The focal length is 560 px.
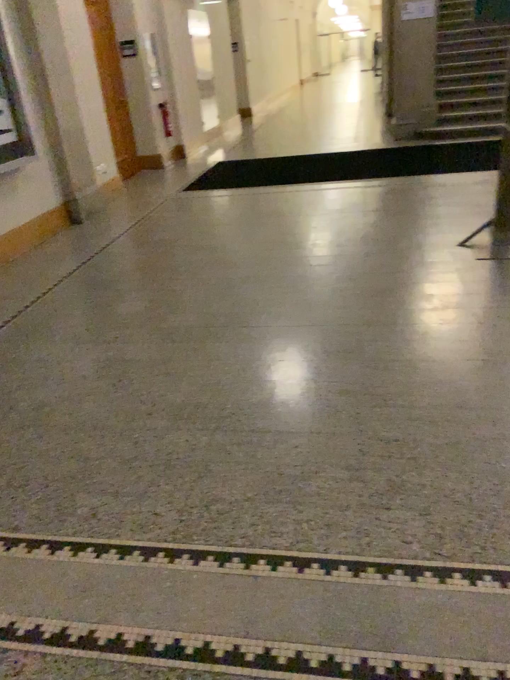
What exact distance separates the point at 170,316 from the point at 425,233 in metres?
2.20

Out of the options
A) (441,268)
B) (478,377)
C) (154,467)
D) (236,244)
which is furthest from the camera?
(236,244)

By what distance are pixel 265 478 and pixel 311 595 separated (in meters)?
0.52

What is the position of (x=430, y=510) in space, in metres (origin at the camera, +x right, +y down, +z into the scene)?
(0.57, 0.58, 1.83)

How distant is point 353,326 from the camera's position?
10.1 ft

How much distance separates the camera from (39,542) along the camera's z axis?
186 centimetres

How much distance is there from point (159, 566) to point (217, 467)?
475mm

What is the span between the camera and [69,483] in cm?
212

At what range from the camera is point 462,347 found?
2.77m

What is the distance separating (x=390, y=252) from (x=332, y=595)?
296 cm

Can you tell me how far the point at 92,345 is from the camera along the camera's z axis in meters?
3.18

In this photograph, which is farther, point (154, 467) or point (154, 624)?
point (154, 467)

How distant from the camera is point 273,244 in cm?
455

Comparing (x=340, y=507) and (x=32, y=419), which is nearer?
(x=340, y=507)

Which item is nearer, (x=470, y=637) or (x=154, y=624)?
(x=470, y=637)

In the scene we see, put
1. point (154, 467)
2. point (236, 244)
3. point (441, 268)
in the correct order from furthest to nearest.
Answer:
point (236, 244) → point (441, 268) → point (154, 467)

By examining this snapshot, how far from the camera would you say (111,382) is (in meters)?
2.78

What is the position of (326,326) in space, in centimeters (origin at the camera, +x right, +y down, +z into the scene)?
(40, -3, 312)

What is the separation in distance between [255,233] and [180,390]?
2.50m

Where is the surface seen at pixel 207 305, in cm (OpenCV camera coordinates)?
(-29, -17, 355)

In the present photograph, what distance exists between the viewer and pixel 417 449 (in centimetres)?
211

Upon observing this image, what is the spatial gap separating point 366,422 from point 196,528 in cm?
83

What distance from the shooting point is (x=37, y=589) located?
168cm
